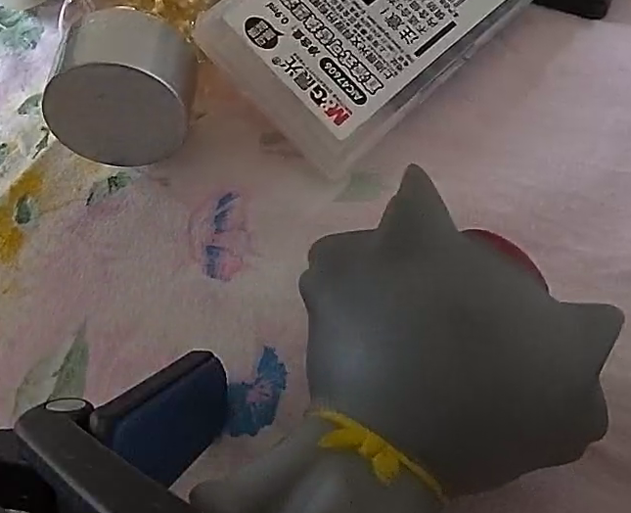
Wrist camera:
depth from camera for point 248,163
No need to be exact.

Roughly 8 inches.

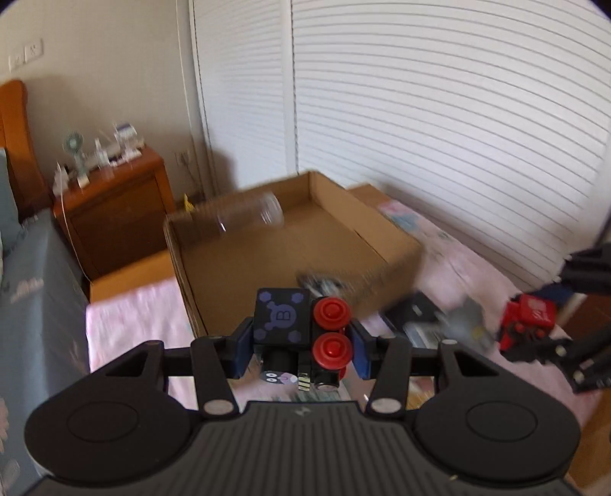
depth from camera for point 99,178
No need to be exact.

Roughly 33 inches.

